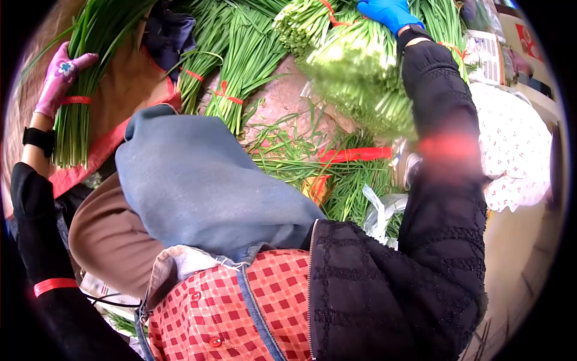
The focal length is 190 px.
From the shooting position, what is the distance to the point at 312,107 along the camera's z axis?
1.851ft

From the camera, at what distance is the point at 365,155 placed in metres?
0.68

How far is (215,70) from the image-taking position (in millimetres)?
436

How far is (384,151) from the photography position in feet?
2.28

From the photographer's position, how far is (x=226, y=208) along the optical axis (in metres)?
0.17

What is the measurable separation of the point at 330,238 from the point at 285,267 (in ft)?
0.17

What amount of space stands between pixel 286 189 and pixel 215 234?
0.351 feet

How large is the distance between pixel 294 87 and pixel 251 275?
0.52 m

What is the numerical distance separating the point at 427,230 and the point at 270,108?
0.51 m

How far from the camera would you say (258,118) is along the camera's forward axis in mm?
532

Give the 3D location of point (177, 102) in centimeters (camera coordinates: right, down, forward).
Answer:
(-22.0, -14.0, 31.7)

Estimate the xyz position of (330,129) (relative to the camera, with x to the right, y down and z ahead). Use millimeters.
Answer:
(161, -142, 620)

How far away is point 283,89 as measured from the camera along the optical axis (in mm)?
523

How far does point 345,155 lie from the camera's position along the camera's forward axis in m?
0.64

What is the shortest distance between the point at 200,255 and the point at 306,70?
51.7 centimetres

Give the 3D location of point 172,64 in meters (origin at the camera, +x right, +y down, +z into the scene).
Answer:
(-0.259, -0.246, 0.319)

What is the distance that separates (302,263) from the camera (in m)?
0.16
